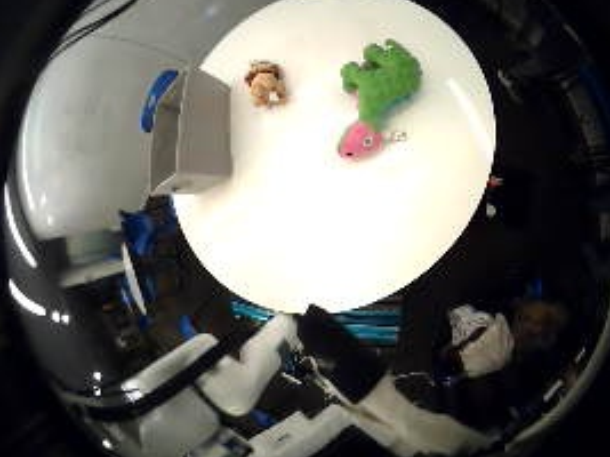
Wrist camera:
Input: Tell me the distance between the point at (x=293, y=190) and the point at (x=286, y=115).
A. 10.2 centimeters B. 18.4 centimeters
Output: B
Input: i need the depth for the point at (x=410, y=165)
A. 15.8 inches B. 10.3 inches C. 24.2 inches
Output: B
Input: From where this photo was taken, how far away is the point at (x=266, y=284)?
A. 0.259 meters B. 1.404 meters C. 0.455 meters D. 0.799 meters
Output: C
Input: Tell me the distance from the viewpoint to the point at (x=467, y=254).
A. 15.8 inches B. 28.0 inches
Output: B
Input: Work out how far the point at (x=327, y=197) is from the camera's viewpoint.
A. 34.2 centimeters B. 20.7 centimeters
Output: A
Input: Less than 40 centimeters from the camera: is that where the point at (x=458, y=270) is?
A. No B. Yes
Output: A
